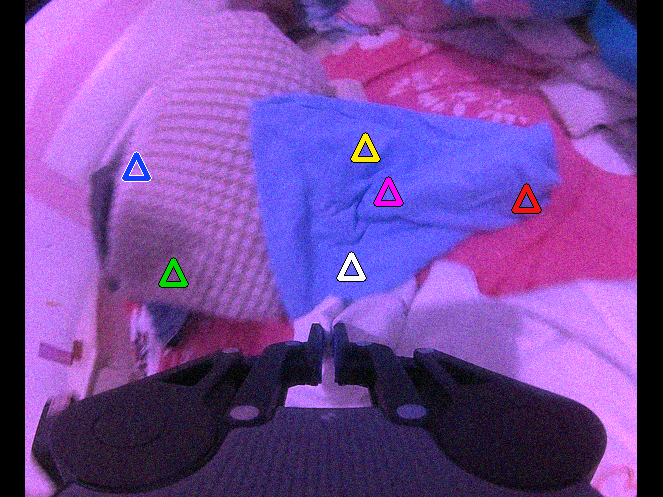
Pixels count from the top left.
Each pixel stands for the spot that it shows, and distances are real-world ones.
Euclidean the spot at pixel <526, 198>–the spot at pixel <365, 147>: 0.137 m
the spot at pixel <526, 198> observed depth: 0.174 m
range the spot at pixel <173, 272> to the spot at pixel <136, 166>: 0.105 m
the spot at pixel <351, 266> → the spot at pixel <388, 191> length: 0.070 m
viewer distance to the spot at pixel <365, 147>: 0.219 m
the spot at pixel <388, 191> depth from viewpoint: 0.218 m
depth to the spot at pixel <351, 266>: 0.240 m
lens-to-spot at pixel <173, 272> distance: 0.234 m
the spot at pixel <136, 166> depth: 0.205 m
